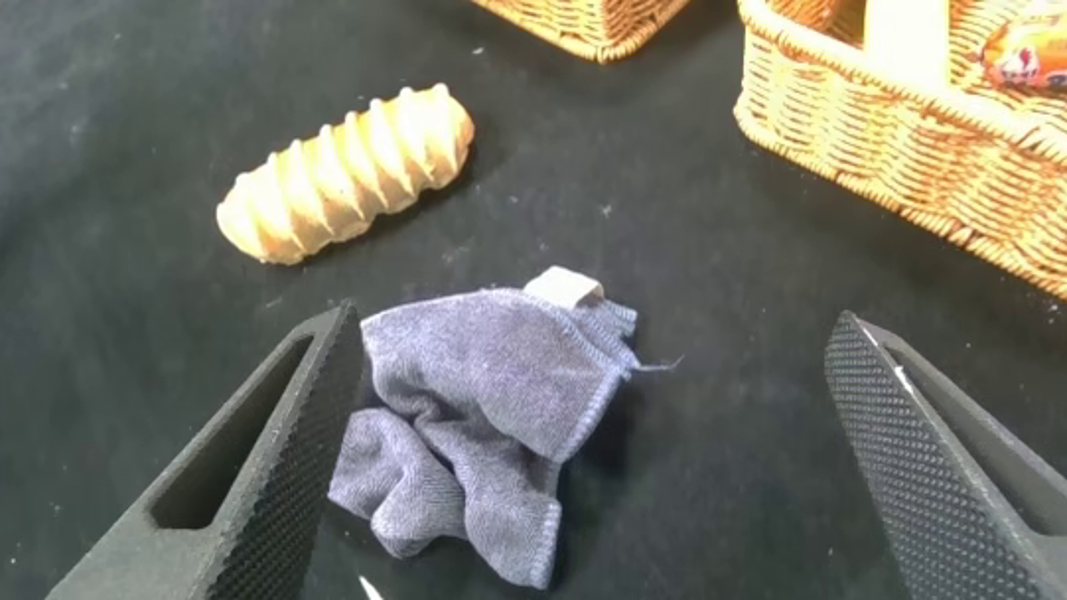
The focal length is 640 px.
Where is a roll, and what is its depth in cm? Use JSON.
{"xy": [344, 172], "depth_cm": 33.3}
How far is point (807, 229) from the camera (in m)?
0.288
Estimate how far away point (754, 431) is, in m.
0.256
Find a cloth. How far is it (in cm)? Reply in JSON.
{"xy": [472, 425], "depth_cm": 25.3}
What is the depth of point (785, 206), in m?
0.296
